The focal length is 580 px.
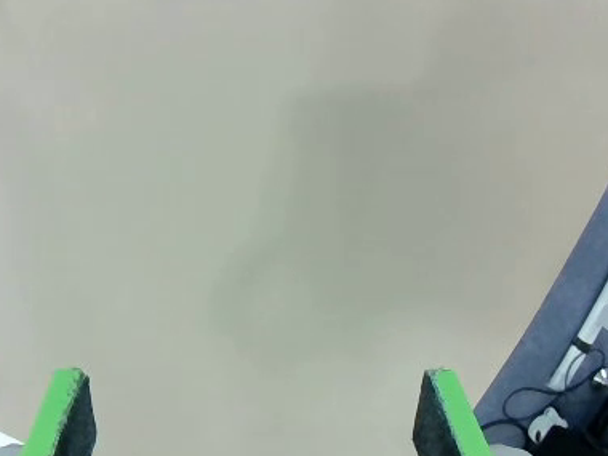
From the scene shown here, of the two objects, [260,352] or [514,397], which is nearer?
[260,352]

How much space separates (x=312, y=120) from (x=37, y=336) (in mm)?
219

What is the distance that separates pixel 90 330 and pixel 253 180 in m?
0.139

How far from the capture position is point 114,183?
1.068 ft

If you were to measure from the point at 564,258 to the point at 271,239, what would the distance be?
20.9 cm

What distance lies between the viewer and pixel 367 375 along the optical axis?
38.3cm

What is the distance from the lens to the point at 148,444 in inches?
14.55

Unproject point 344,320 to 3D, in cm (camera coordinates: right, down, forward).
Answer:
(2.7, 5.9, 37.1)

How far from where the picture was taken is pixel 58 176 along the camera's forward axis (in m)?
0.319

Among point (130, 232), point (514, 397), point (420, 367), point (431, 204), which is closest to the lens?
point (130, 232)

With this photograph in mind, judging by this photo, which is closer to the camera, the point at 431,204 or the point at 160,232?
the point at 160,232

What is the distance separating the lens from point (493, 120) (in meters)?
0.356

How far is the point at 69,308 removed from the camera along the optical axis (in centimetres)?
33.8

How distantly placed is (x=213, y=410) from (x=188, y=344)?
5.2cm

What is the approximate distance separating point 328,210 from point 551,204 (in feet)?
0.515

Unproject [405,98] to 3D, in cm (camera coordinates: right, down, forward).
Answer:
(6.2, -7.8, 34.3)

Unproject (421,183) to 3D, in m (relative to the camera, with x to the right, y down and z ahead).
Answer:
(0.073, -0.028, 0.357)

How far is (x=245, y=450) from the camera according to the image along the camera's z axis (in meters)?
0.383

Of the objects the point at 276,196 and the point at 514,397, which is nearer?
the point at 276,196

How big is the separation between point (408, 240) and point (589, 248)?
1253 mm

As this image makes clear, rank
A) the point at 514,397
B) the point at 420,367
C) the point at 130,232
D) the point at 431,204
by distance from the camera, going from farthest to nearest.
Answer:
1. the point at 514,397
2. the point at 420,367
3. the point at 431,204
4. the point at 130,232

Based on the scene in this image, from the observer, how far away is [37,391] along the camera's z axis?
34.8 centimetres

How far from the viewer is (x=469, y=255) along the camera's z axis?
375 mm
